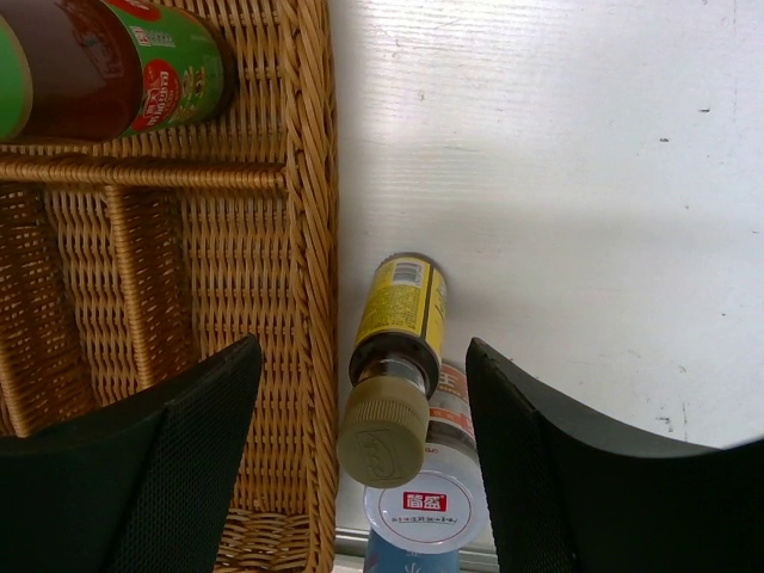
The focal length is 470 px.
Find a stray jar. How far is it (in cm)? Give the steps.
Pixel: (396, 355)
Edge pixels: (350, 363), (437, 376)
Size in pixels = sqrt((437 - 350)^2 + (376 - 363)^2) = 88 px
Actual size: about 3.4 cm
Distance from the camera = focal length * actual size / size in pixels = 470 * 3.4 / 88 = 18.2 cm
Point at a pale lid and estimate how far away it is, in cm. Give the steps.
Pixel: (383, 430)
Edge pixels: (375, 486), (389, 378)
Size in pixels = sqrt((389 - 375)^2 + (486 - 378)^2) = 109 px
Actual size: about 3.5 cm
Distance from the camera = focal length * actual size / size in pixels = 470 * 3.5 / 109 = 15.1 cm
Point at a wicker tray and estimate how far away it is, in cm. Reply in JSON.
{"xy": [155, 247], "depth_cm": 25.6}
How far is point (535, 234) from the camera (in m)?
0.262
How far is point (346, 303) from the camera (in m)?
0.290
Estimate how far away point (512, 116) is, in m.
0.242
